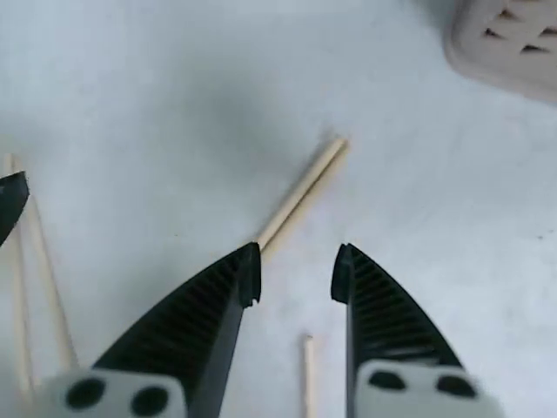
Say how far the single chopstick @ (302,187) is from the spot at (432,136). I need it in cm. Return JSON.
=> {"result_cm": 6.5}
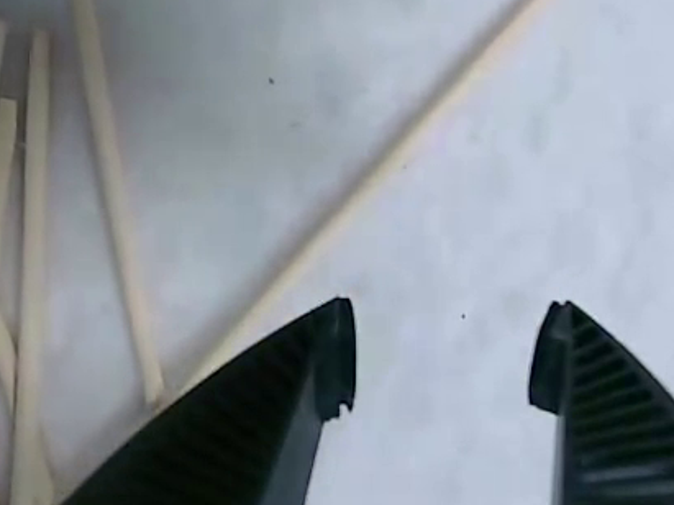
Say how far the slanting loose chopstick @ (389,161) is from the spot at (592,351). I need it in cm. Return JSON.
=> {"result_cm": 9.0}
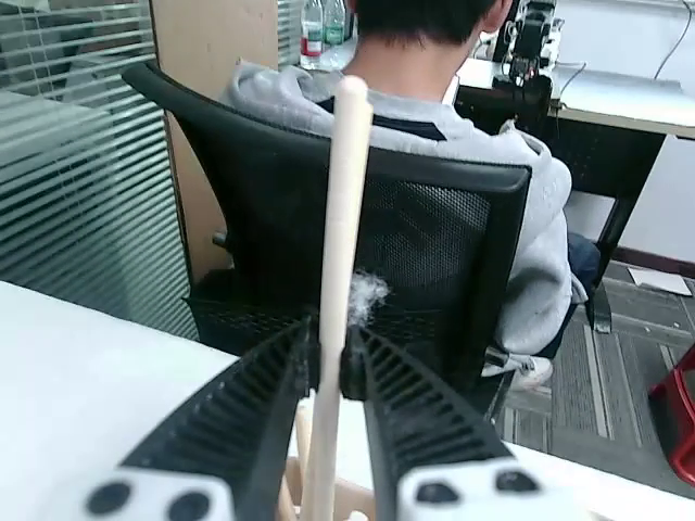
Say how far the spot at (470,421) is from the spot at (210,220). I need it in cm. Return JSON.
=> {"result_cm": 92.3}
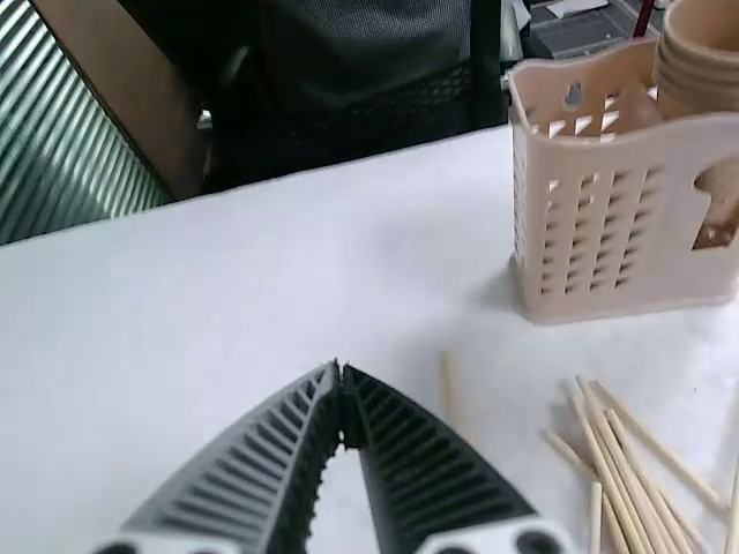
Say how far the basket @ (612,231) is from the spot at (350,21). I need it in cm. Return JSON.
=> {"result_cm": 47.1}
